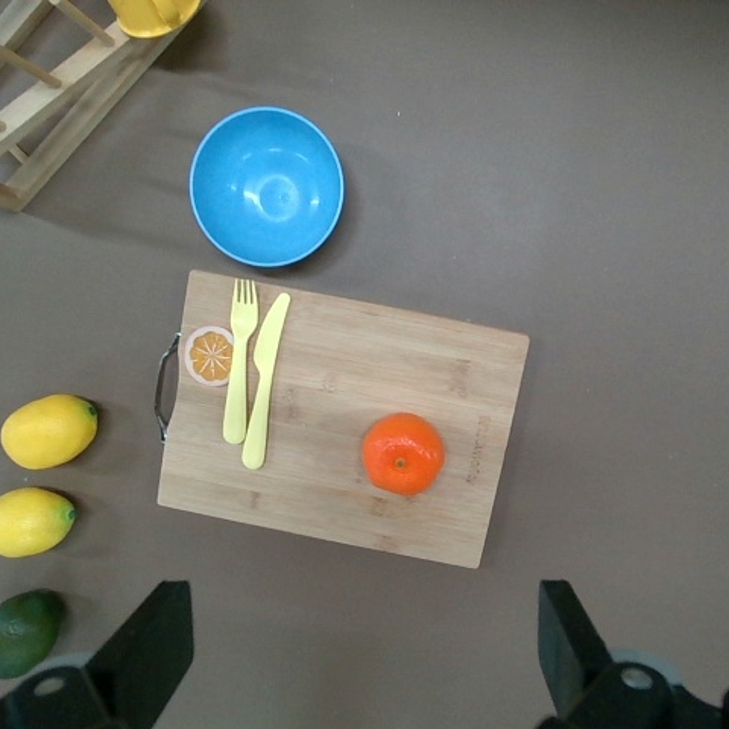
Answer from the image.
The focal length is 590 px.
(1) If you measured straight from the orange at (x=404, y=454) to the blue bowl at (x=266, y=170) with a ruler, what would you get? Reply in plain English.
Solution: About 0.29 metres apart.
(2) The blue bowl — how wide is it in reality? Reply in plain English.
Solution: 0.14 metres or so.
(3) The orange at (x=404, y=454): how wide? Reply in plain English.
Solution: 0.07 metres, roughly.
